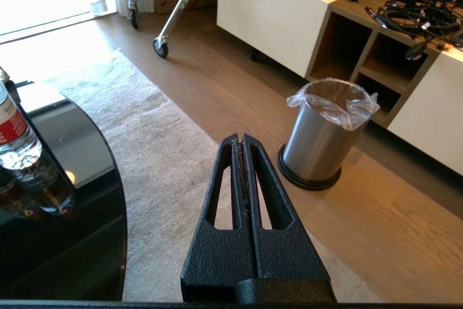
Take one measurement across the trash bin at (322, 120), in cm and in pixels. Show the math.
Actual span ≈ 36.5 cm
Edge pixels: (287, 179), (346, 81)
Span in pixels = √((346 − 287)² + (179 − 81)²) = 114 px
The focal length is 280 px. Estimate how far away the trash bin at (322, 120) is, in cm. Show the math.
Distance = focal length × actual span / span in pixels = 280 × 36.5 / 114 = 89.6 cm
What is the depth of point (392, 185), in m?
0.98
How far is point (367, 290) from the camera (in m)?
0.76
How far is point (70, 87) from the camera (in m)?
1.28
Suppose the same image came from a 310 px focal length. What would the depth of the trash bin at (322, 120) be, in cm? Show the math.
Distance = focal length × actual span / span in pixels = 310 × 36.5 / 114 = 99.3 cm
